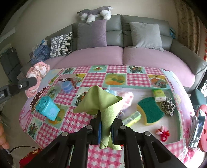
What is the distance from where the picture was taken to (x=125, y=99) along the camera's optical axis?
0.865 ft

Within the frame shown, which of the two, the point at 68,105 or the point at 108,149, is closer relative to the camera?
the point at 108,149

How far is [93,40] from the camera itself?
817 mm

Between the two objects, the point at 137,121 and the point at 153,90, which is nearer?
the point at 137,121

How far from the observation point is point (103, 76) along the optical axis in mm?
447

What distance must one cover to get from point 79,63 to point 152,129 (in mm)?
690

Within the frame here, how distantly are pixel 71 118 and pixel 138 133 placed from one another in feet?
0.95

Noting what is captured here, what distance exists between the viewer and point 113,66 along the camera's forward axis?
50.9cm

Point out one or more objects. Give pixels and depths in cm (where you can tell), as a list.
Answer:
- green cloth (103, 102): 11.0 cm
- sofa (116, 57): 65.2 cm
- teal-rimmed tray (142, 87): 31.2 cm
- red hair tie (163, 132)
- teal box (47, 108): 24.6 cm
- green-and-yellow sponge (150, 111): 22.9 cm

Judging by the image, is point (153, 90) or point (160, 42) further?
point (160, 42)

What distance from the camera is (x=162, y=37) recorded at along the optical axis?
2.249ft

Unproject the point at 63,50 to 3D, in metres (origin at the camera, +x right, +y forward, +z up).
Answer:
(-0.609, 0.941, 0.593)

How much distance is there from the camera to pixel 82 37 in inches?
32.21

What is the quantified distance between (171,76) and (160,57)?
31.2 centimetres

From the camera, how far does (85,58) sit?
680mm

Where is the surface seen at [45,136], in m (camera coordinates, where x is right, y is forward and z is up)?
(-0.259, 0.230, -0.195)

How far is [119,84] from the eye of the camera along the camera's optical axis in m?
0.39

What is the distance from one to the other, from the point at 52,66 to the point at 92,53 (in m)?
0.53
